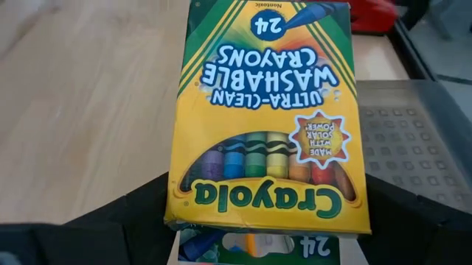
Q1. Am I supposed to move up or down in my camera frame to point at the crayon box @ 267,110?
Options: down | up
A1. up

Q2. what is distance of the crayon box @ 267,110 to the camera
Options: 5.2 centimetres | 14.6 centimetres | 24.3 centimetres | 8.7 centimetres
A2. 8.7 centimetres

